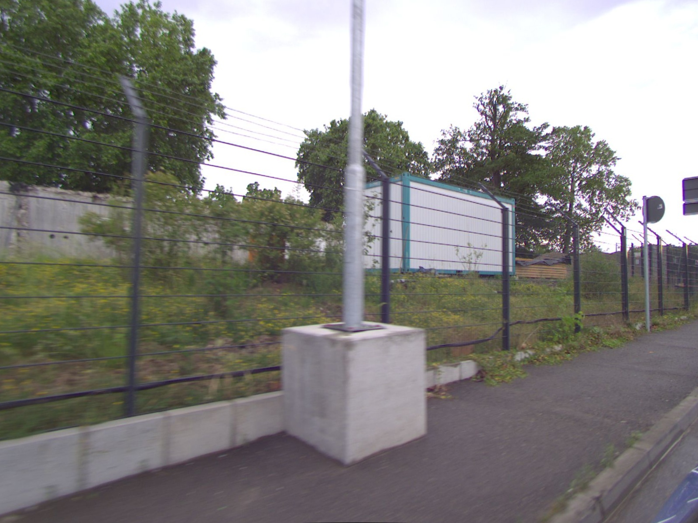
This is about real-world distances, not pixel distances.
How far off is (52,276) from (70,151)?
97.1 ft

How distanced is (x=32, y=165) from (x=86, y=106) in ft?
119

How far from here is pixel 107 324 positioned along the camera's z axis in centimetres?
453

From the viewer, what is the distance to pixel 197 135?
3.49 meters

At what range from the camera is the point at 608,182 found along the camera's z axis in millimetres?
60991

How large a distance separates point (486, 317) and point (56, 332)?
6.24m

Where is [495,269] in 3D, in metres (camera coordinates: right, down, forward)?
(5.18, 0.27, 15.21)

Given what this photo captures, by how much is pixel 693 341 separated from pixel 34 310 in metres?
10.1

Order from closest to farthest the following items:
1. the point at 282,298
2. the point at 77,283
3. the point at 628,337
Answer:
the point at 77,283, the point at 282,298, the point at 628,337

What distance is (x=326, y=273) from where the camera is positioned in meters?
8.38

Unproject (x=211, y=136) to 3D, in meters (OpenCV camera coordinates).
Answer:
(-1.09, -0.96, 3.47)

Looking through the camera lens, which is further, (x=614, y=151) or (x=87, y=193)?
(x=614, y=151)

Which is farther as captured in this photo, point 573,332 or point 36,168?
point 36,168

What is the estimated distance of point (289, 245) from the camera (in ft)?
70.3

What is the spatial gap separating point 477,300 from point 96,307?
6.39 meters

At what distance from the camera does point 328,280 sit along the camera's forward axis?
8.28 metres

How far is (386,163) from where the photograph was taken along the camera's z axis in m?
5.06

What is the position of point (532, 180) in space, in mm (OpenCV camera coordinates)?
(19504, -8282, 45462)

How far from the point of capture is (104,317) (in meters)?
4.53

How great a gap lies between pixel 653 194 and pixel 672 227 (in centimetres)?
459

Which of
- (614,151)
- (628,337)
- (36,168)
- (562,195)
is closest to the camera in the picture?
(628,337)

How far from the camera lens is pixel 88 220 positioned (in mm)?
5909

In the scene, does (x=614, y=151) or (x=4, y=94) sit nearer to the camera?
(x=4, y=94)
